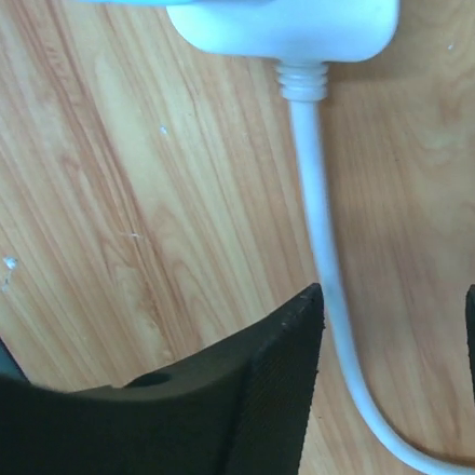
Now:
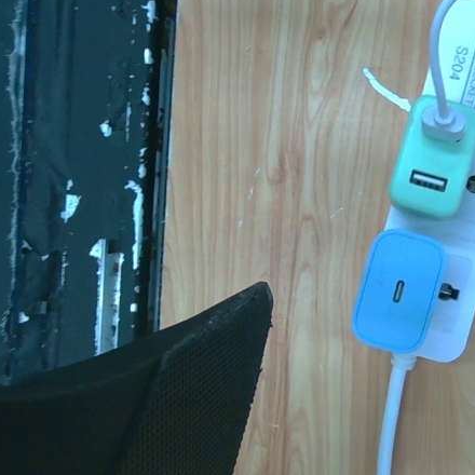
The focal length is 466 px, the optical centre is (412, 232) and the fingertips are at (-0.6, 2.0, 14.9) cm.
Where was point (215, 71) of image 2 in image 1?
out of view
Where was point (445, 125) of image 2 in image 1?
out of view
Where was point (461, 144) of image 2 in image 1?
out of view
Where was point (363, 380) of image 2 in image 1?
[241, 138]
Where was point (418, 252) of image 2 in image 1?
out of view
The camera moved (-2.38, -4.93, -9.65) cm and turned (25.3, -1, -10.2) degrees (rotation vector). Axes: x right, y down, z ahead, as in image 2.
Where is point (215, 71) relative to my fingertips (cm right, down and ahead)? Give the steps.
In image 1: out of view, so can't triangulate
Estimated depth ≈ 23.4 cm
Right of the camera = (x − centre x) × depth / focal length = (215 − 412) × 23.4 / 466 = -9.9 cm
Down from the camera = (y − centre y) × depth / focal length = (71 − 232) × 23.4 / 466 = -8.1 cm
Offset = (right, down, depth) − fingertips = (-9.9, -8.1, 23.4) − (-0.6, 2.0, 14.9) = (-9.3, -10.1, 8.5) cm
Would the fingertips close on that exact spot? no
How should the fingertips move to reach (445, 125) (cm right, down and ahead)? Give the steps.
In image 1: out of view, so can't triangulate
Estimated depth ≈ 15.0 cm
Right of the camera = (x − centre x) × depth / focal length = (445 − 412) × 15.0 / 466 = 1.1 cm
Down from the camera = (y − centre y) × depth / focal length = (125 − 232) × 15.0 / 466 = -3.4 cm
Offset = (right, down, depth) − fingertips = (1.1, -3.4, 15.0) − (-0.6, 2.0, 14.9) = (1.7, -5.4, 0.1) cm
Would the fingertips close on that exact spot? no
